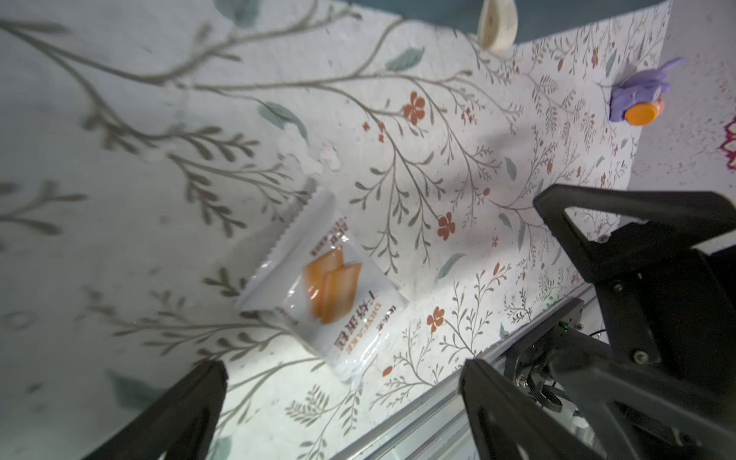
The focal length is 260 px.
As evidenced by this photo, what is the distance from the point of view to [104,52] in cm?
7.0

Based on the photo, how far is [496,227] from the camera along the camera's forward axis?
0.204 meters

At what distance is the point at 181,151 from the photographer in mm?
83

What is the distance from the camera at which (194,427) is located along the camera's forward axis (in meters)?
0.082

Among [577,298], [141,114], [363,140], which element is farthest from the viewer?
[577,298]

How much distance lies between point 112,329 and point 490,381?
4.70 inches

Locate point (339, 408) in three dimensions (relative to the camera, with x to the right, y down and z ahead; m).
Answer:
(-0.006, 0.094, 0.142)

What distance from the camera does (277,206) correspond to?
103mm

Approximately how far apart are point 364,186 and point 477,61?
0.107m

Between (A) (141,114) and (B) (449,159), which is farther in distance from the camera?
(B) (449,159)

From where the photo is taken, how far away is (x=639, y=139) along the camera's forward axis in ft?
1.459

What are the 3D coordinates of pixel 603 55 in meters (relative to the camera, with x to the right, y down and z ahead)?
(0.268, -0.170, 0.271)

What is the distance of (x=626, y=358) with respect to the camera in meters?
0.144

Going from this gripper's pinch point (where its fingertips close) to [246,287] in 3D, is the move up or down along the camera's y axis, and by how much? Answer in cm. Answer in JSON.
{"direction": "up", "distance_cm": 2.9}

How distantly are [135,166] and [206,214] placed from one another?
0.023 m

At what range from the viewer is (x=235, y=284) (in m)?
0.099

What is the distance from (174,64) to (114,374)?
0.094 metres

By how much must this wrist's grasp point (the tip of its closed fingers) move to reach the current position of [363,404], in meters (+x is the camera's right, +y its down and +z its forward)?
(0.008, 0.048, 0.058)

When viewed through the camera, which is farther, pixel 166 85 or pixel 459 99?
pixel 459 99

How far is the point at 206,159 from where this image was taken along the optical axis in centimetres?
8.7

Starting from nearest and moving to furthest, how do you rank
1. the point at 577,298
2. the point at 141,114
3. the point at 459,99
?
the point at 141,114 → the point at 459,99 → the point at 577,298

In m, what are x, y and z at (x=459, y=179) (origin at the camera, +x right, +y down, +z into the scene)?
(0.070, -0.029, 0.165)

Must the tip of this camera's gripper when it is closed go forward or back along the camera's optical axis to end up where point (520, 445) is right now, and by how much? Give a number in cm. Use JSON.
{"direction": "back", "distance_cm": 2.5}

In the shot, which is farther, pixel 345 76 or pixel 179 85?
pixel 345 76

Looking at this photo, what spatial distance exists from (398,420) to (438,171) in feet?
0.521

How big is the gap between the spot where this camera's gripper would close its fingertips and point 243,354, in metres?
0.044

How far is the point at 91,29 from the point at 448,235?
6.93 inches
